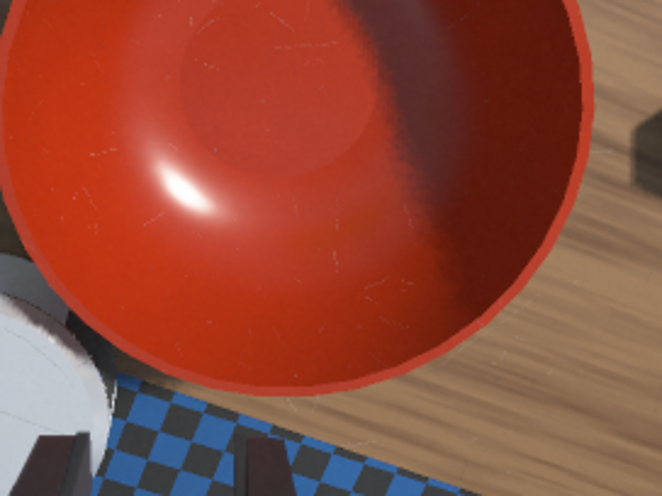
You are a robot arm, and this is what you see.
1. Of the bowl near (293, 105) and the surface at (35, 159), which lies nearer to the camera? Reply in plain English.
The surface at (35, 159) is the nearer one.
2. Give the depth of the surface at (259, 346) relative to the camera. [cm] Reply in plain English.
About 28.4 centimetres.
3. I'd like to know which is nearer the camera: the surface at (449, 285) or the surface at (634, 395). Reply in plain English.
Pretty sure it's the surface at (449, 285).
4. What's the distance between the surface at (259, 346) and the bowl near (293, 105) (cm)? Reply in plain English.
Just about 7.2 centimetres.
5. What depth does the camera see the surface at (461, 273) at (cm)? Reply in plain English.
Looks like 28.4 centimetres.
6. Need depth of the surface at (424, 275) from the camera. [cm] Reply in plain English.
About 29.0 centimetres.
